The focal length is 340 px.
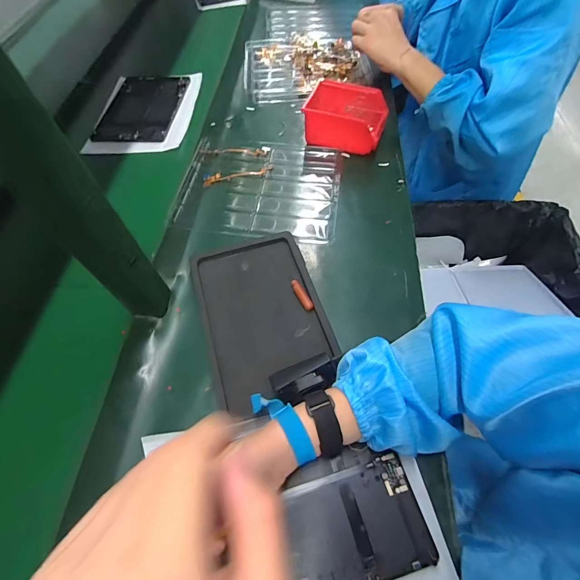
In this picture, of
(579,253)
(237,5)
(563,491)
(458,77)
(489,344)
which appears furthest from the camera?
(237,5)

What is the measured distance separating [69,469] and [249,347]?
0.841 feet

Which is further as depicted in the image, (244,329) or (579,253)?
(579,253)

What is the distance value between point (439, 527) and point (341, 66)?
0.871 metres

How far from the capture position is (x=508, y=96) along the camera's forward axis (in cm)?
51.4

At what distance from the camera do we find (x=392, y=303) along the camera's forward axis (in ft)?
1.546

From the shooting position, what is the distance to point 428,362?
0.346 meters

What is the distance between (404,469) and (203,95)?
0.786 metres

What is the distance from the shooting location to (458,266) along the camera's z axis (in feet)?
2.864

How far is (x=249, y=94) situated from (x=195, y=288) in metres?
0.503

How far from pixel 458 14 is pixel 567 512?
2.395 ft

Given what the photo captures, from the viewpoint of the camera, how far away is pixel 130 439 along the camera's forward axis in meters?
0.377

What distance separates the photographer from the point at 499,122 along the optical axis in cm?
54.3

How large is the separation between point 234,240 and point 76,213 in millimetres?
246

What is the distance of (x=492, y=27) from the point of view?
1.725 feet

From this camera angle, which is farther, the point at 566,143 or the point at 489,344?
the point at 566,143

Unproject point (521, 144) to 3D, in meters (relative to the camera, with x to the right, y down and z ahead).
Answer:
(0.413, -0.260, 0.605)

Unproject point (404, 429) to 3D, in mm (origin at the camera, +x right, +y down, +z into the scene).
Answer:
(107, 130, 317)

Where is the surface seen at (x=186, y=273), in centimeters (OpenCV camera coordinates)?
(-14.9, -2.3, 48.8)

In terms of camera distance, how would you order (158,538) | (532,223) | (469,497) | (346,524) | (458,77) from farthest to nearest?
1. (532,223)
2. (458,77)
3. (469,497)
4. (346,524)
5. (158,538)

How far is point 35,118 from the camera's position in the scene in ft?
0.828

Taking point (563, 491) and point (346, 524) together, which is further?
point (346, 524)

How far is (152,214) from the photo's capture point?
2.037 feet
